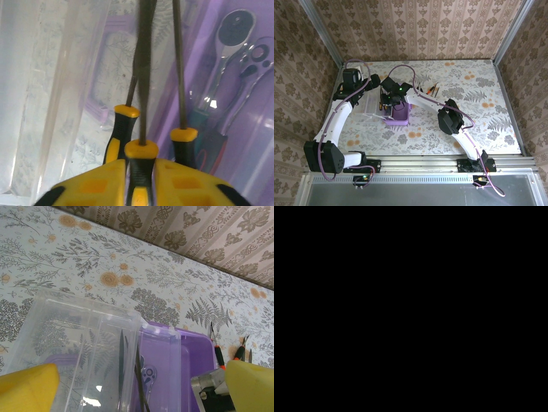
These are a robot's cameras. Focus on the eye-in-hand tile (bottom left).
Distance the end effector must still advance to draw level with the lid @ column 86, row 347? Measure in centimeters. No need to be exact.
17cm

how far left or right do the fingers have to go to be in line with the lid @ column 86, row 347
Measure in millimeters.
99mm left

